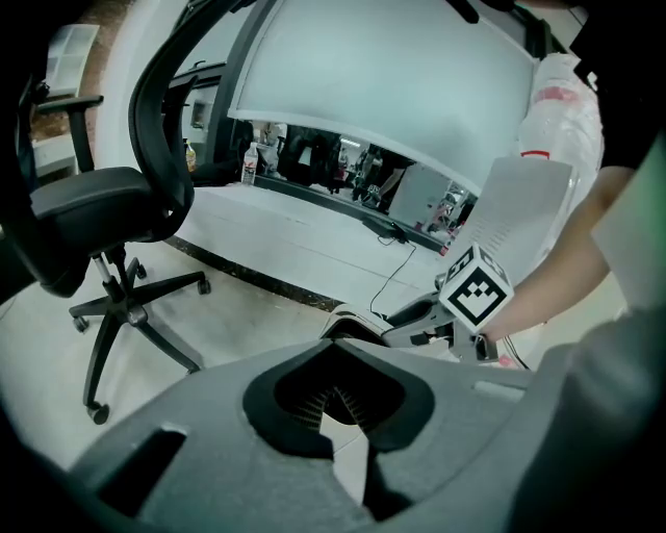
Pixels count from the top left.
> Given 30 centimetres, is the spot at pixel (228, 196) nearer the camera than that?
no
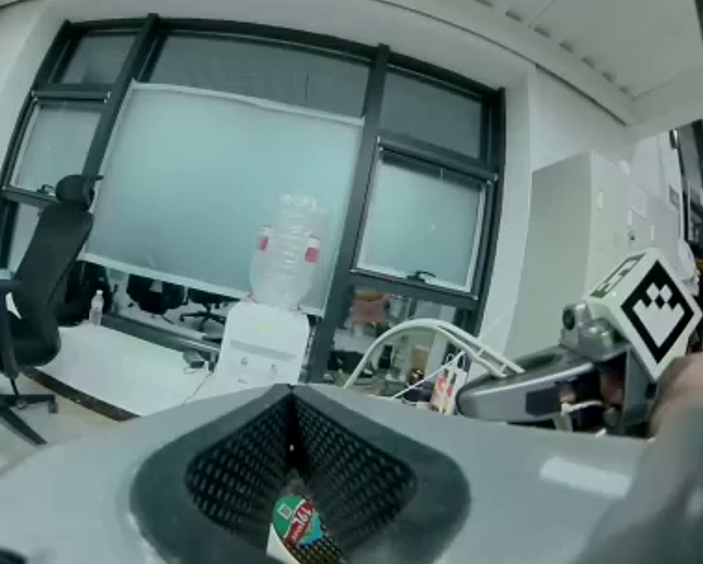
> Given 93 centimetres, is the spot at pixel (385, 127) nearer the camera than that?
no
